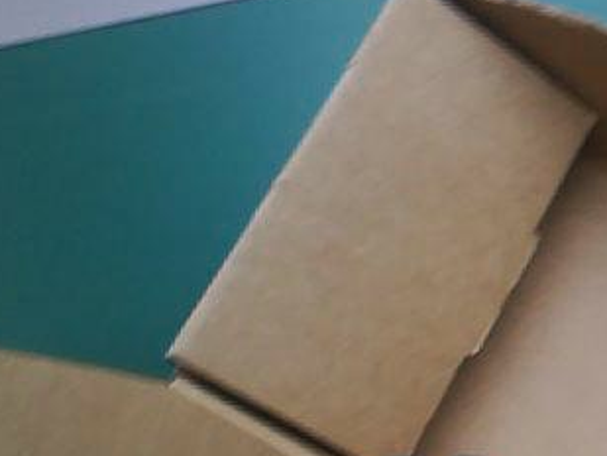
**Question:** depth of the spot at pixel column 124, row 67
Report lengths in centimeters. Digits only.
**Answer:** 54.8

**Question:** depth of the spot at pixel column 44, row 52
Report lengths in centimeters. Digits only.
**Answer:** 56.9

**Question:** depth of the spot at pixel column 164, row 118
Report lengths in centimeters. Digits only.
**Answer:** 52.6

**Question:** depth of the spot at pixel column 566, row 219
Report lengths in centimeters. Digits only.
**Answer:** 41.9

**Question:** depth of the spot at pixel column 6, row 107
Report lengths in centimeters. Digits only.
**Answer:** 56.2

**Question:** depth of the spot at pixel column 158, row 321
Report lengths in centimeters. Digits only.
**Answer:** 47.8

